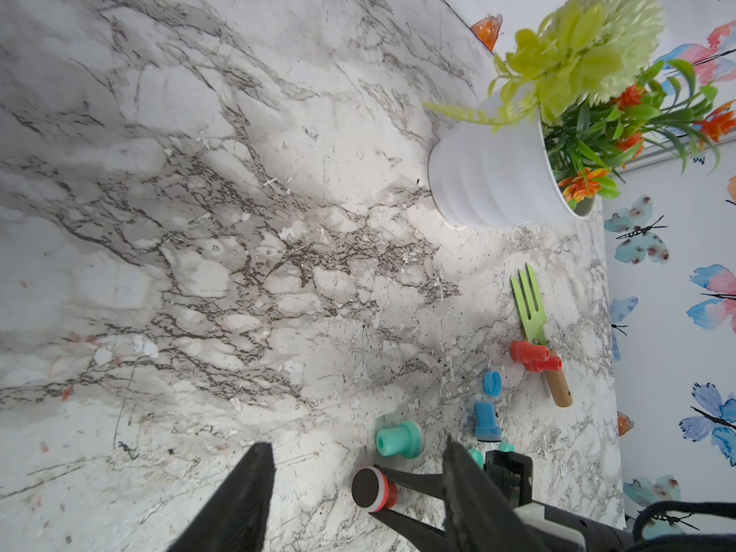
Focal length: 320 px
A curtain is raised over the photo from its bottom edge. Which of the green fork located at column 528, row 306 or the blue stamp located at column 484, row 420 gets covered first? the blue stamp
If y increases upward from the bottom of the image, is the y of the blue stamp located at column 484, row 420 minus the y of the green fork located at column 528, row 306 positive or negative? negative
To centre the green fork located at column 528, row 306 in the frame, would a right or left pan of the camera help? right
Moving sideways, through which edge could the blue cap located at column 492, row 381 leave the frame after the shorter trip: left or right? right
